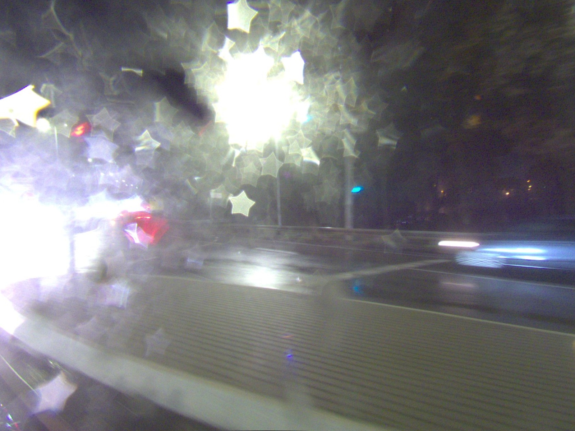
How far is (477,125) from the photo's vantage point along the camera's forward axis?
49.1 ft

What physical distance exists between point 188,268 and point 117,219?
54.0 metres

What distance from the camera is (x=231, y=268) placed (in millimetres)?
9596

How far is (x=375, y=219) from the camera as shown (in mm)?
44939

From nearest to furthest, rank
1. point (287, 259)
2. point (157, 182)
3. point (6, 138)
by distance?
point (287, 259), point (6, 138), point (157, 182)

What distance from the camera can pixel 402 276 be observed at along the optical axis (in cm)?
845

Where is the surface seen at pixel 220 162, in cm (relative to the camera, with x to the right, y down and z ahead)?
(-730, -566, 3879)

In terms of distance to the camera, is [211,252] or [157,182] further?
[157,182]

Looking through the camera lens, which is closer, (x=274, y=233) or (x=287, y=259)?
(x=287, y=259)

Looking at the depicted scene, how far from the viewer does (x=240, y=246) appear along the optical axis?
16.1 meters

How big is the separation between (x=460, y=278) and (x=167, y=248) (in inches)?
468

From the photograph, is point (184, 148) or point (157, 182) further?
point (157, 182)

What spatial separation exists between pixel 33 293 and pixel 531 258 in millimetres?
28392

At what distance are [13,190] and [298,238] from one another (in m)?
20.0

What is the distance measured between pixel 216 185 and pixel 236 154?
4.30m

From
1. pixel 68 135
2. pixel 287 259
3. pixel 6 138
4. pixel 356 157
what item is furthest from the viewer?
pixel 6 138

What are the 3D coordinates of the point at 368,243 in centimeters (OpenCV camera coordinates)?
(339, 114, 1531)

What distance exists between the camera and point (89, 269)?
388 inches

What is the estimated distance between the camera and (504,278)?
836 centimetres

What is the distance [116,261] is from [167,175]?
43.5 metres

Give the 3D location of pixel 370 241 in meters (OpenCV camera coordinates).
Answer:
(3.50, 1.06, 15.40)

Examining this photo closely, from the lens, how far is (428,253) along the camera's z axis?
13.0 m

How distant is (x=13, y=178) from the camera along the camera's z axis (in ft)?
77.2
